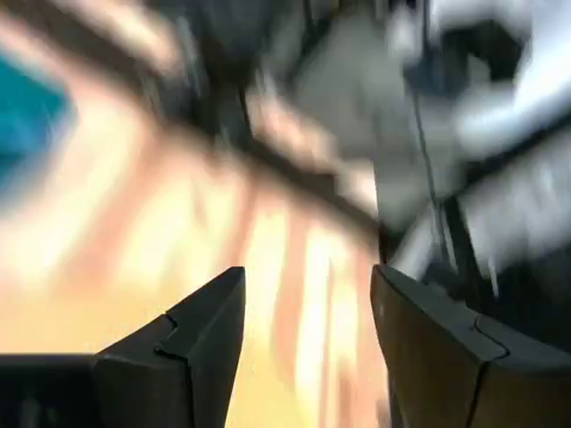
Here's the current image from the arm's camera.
Query: camera to the surface at (13, 109) longer than camera to the surface at (564, 372)?
[A] Yes
[B] No
Result: [A]
Query: Estimate the camera's range to the surface at (87, 186).
[A] 190 mm
[B] 393 mm
Result: [B]
Query: what's the real distance the surface at (340, 365) to the surface at (146, 360)
[A] 937 mm
[B] 438 mm
[C] 640 mm
Result: [B]
Query: The surface at (146, 360) and the surface at (334, 255): how much farther off is the second one?
[A] 280 mm
[B] 513 mm
Result: [B]
Query: How far do you reckon the surface at (57, 43) is from the surface at (13, 109)?
[A] 33 mm
[B] 149 mm
[C] 15 mm
[D] 70 mm
Result: [B]
Query: Estimate how far from the lens the surface at (57, 43) is.
[A] 468 mm
[B] 218 mm
Result: [A]
Query: Let me check the distance from the surface at (334, 255) to the surface at (564, 372).
[A] 1120 mm
[B] 527 mm
Result: [B]
